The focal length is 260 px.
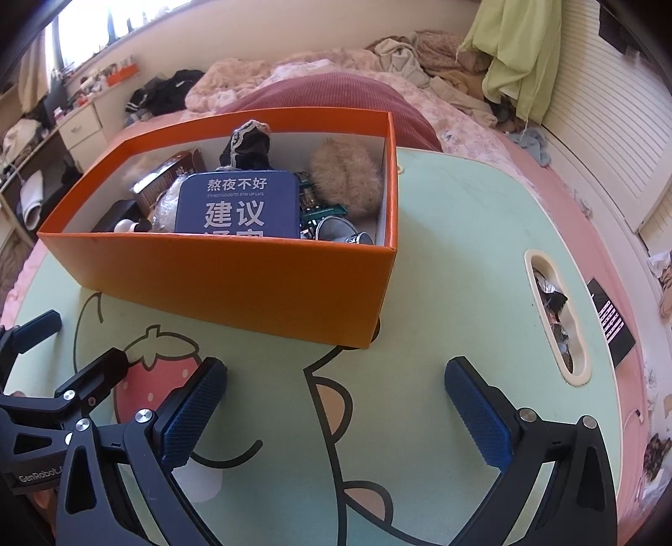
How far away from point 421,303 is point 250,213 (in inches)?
3.47

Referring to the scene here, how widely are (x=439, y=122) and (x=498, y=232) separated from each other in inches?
19.05

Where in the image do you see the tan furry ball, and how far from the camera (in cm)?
[347, 177], 12.4 cm

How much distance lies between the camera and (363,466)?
0.261ft

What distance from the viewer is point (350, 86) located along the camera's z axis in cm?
23.1

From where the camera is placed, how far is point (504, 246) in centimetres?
14.5

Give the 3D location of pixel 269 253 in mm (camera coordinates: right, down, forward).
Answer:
(-17, -9, 65)

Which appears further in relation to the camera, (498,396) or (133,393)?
(133,393)

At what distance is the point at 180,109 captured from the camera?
0.723 metres

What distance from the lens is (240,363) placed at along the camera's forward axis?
102 millimetres

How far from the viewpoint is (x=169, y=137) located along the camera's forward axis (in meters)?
0.138

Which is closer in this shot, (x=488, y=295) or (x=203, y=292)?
(x=203, y=292)

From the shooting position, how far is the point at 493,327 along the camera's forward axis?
0.112 metres

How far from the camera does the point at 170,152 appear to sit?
0.144 meters

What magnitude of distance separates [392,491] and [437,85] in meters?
1.014

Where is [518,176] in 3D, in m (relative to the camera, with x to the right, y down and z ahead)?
(0.289, -0.174, 0.307)

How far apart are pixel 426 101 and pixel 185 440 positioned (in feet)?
2.399

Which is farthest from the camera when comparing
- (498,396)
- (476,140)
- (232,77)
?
(232,77)
